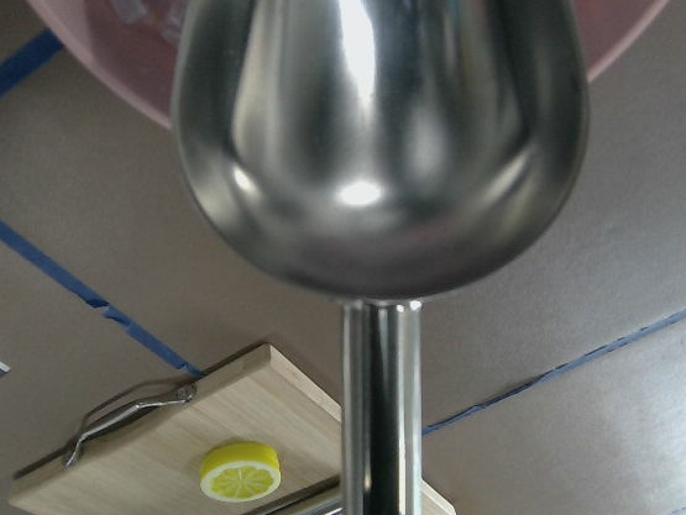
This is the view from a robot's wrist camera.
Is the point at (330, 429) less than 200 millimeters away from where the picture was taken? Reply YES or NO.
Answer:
NO
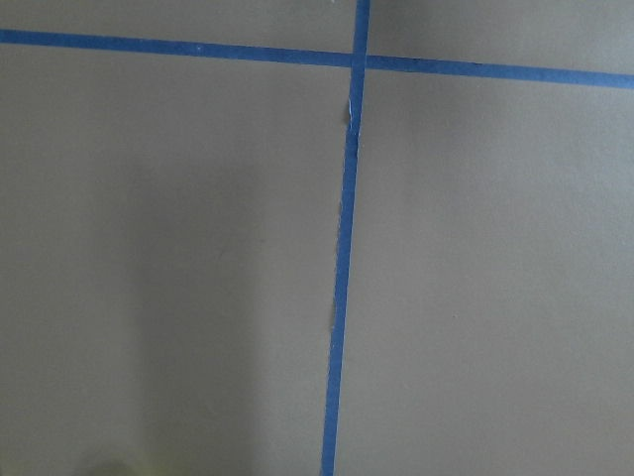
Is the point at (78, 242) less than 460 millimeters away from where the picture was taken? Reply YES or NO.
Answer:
YES
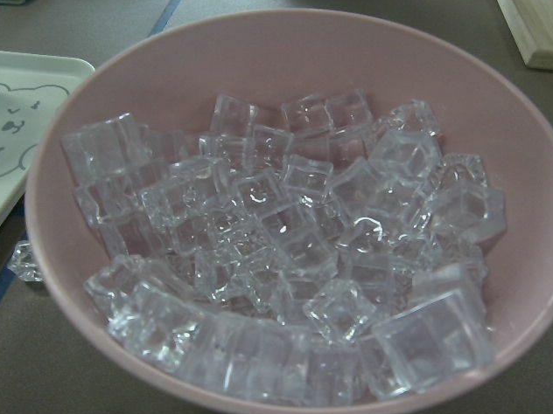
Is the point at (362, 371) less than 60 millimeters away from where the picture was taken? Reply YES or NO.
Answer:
NO
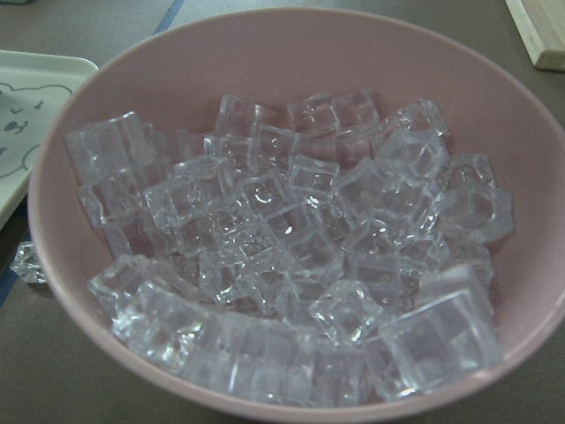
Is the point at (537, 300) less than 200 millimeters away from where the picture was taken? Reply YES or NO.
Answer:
YES
